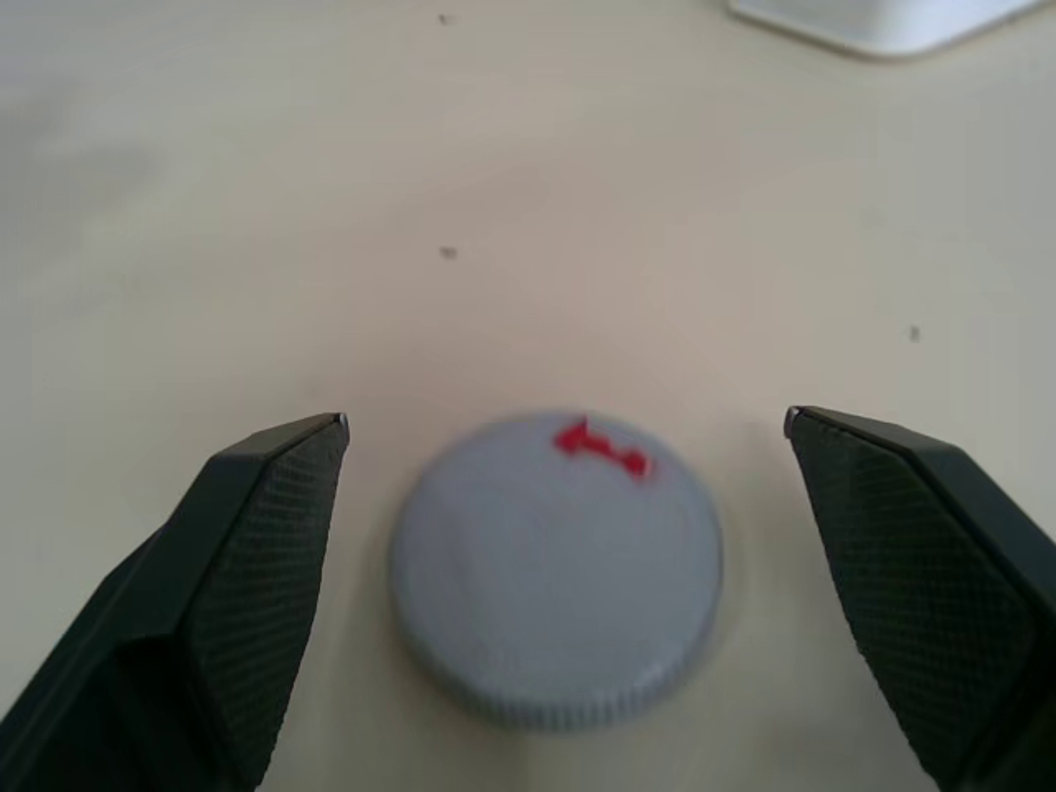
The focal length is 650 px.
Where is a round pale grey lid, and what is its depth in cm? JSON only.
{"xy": [560, 566], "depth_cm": 9.3}
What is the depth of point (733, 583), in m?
0.10
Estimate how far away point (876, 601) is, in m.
0.08
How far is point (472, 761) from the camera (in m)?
0.08
